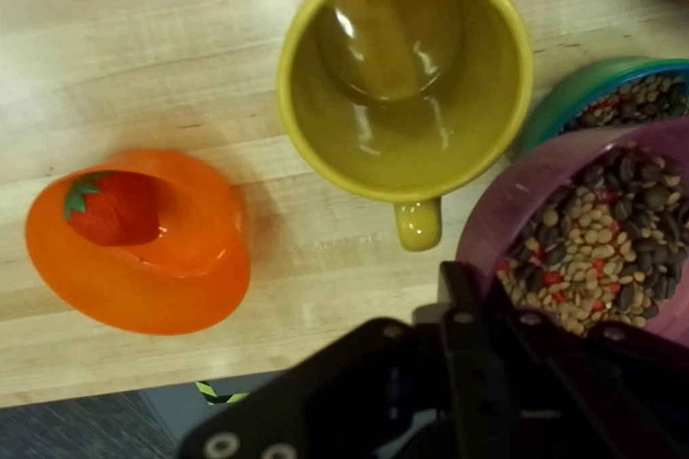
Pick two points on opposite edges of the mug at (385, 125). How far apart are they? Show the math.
Actual size ≈ 8.3 cm
Edge pixels: (284, 125), (519, 125)
Size in the image = 519 - 284 = 235 px
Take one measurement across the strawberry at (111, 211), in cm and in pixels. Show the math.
Actual size ≈ 4.0 cm
Edge pixels: (109, 171), (113, 245)
Size in the image = sqrt((113 - 109)^2 + (245 - 171)^2) = 74 px
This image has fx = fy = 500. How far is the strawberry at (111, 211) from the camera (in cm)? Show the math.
Depth = focal length * actual size / size in the image = 500 * 4.0 / 74 = 27.0 cm
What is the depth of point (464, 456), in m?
0.073
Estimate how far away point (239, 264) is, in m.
0.298
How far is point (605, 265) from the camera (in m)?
0.201
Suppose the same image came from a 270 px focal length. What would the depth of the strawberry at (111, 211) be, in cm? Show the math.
Depth = focal length * actual size / size in the image = 270 * 4.0 / 74 = 14.6 cm
